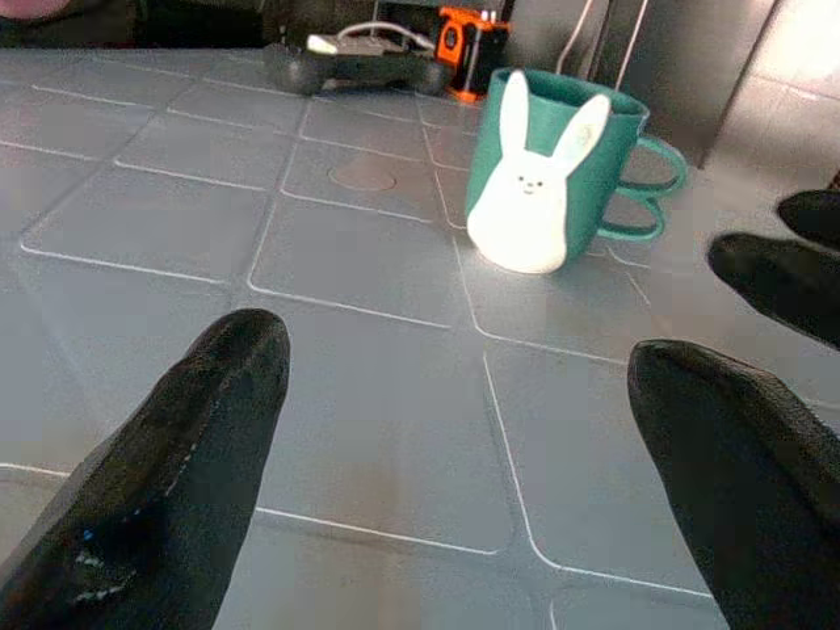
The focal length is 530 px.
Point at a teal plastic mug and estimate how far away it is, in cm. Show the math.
Position in the image: (553, 154)
Opposite edges: (474, 159), (657, 198)
Apparent size = sqrt((657 - 474)^2 + (198 - 159)^2) = 187 px
Actual size ≈ 9.8 cm
Depth = focal length * actual size / apparent size = 530 * 9.8 / 187 = 27.8 cm
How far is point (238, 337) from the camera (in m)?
0.084
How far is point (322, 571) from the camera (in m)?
0.143
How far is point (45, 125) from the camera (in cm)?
35.9
